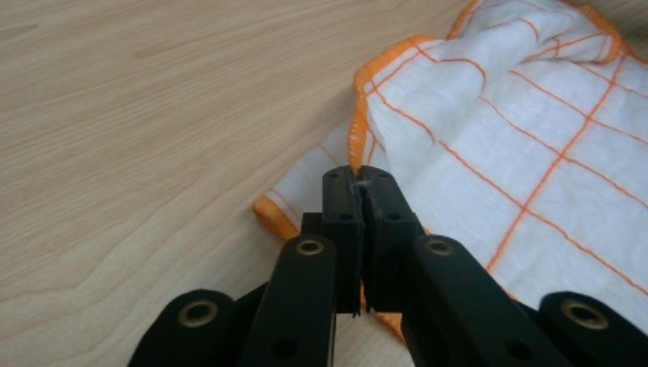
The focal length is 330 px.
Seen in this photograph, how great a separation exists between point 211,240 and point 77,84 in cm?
11.9

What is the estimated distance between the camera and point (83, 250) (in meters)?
0.133

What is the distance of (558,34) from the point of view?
0.214m

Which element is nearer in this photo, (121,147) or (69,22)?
(121,147)

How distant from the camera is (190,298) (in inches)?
2.38

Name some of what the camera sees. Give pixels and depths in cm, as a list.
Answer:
- cloth (518,144): 18.3 cm

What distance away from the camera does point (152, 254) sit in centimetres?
13.5

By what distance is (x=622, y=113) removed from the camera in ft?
0.662

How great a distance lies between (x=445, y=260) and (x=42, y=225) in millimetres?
157

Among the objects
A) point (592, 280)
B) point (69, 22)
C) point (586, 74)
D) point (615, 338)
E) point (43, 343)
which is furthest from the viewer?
point (586, 74)

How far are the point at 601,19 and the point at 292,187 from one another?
0.828 ft

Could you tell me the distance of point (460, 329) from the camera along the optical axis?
0.171 ft

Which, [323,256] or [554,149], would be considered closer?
[323,256]

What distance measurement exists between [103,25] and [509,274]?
0.261 meters

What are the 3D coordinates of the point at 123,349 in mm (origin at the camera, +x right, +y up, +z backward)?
(-72, -59, -118)

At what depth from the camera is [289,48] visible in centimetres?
20.5

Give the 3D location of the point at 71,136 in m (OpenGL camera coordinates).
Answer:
(-0.122, 0.023, -0.159)

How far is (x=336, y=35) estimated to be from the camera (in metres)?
0.215
